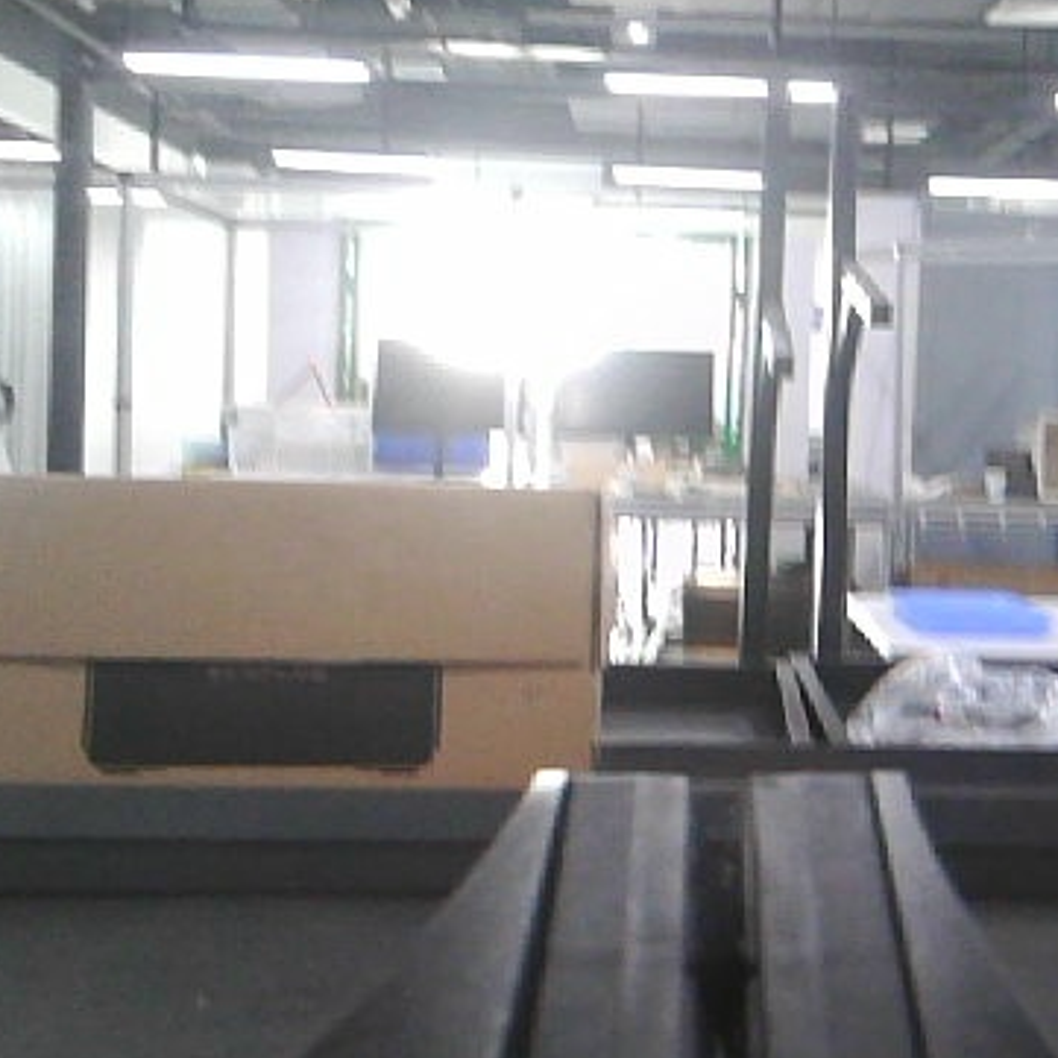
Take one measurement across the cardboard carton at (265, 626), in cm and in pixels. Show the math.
Physical size ≈ 22.7 cm
Edges: (264, 780), (266, 482)
Size in the image = sqrt((266 - 264)^2 + (780 - 482)^2) = 298 px
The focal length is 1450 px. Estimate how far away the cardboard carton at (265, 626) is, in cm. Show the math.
Depth = focal length * physical size / size in the image = 1450 * 22.7 / 298 = 110.5 cm
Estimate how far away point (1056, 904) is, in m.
1.055
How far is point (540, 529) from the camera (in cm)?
108.7
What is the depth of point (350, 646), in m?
1.085
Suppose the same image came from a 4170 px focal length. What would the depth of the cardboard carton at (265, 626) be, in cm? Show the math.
Depth = focal length * physical size / size in the image = 4170 * 22.7 / 298 = 317.6 cm
